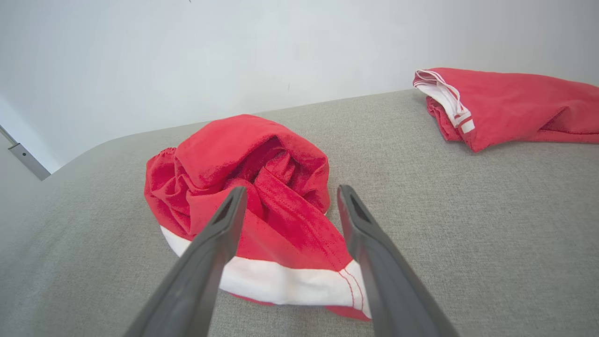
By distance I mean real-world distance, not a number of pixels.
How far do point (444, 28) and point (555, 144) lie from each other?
15.52 inches

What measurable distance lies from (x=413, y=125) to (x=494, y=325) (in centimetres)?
23.6

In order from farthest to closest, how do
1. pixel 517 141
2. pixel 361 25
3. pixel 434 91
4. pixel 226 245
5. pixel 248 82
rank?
pixel 248 82 > pixel 361 25 > pixel 434 91 > pixel 517 141 > pixel 226 245

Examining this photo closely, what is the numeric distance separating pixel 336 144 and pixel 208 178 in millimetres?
169

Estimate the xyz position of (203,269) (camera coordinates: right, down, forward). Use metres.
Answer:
(-0.029, 0.025, 0.068)

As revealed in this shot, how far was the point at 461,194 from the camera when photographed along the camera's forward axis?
0.670ft

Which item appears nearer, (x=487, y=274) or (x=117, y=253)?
(x=487, y=274)

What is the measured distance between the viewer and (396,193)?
221 mm

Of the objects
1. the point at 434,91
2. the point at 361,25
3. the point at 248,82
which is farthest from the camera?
the point at 248,82

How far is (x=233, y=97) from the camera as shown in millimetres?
660

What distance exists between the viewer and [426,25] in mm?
483

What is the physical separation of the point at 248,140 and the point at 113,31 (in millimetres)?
738

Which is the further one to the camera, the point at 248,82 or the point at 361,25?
the point at 248,82

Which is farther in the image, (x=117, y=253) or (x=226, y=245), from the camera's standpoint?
(x=117, y=253)

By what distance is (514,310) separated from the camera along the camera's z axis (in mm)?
135

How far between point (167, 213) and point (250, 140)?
11.1 cm

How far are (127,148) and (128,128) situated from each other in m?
0.42

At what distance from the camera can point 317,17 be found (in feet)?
1.67

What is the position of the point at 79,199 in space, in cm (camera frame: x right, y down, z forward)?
(-34.0, 2.0, 34.0)

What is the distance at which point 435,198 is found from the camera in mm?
207

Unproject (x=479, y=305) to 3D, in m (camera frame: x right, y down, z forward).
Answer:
(0.114, 0.076, 0.142)

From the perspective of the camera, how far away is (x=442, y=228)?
185 millimetres

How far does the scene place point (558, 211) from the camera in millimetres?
173
